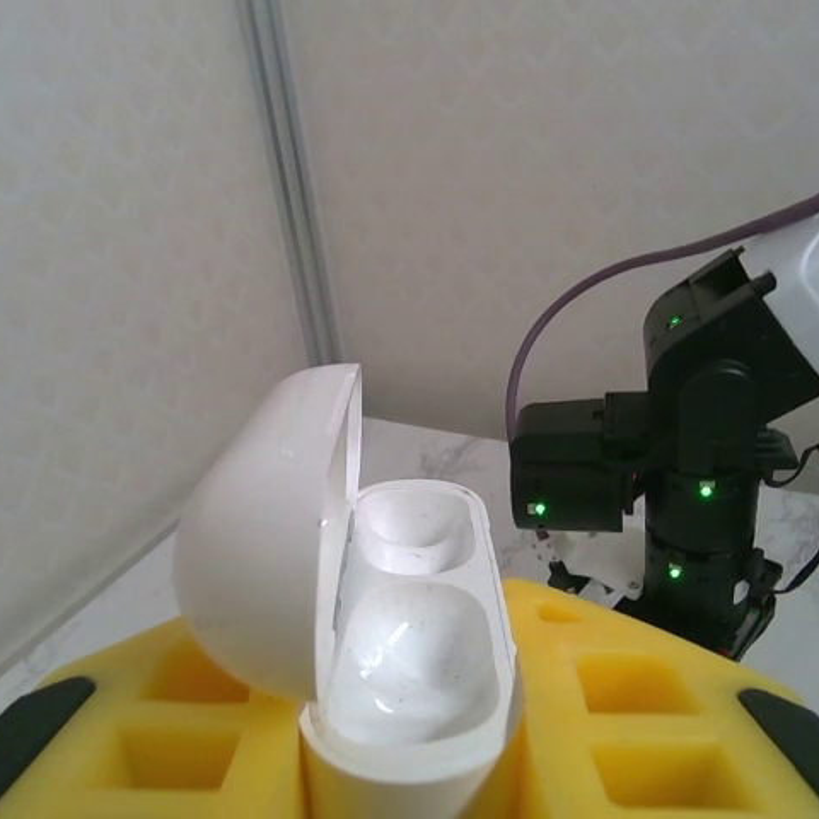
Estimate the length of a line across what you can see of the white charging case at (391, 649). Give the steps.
True span ≈ 4.0 cm
Opposite edges: (244, 427), (480, 784)
Apparent span = sqrt((480 - 244)^2 + (784 - 427)^2) = 428 px
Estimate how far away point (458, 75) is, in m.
0.683
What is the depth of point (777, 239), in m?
0.292
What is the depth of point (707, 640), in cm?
37.0
